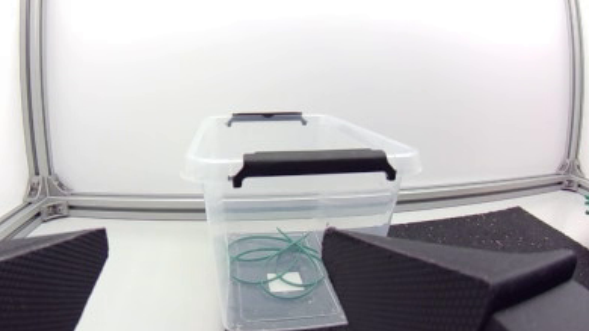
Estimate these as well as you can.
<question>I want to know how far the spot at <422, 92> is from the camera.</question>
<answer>0.660 m</answer>
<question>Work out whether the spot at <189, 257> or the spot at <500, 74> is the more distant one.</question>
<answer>The spot at <500, 74></answer>
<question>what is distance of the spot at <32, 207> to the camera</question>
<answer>0.476 m</answer>
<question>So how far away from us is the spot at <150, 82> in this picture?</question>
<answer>0.562 m</answer>
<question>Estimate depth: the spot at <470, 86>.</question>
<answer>0.679 m</answer>
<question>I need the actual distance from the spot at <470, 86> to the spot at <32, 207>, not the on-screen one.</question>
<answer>0.918 m</answer>
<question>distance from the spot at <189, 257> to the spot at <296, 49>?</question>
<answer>0.399 m</answer>
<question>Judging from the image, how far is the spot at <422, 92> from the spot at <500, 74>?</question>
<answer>0.244 m</answer>
